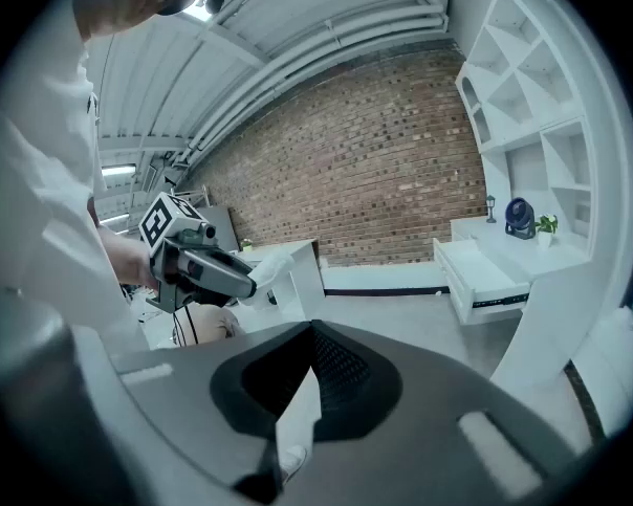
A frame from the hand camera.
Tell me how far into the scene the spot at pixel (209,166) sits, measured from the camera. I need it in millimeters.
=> I'd estimate 2193 mm.
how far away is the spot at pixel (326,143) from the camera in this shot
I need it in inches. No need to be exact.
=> 55 in or so.
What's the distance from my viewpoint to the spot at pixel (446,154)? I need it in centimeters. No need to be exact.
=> 99 cm, roughly.
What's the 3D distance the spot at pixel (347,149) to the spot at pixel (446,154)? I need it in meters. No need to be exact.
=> roughly 0.90 m
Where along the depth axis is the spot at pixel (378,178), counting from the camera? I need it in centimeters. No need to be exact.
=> Estimated at 132 cm.
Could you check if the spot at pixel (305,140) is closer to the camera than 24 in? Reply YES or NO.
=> NO
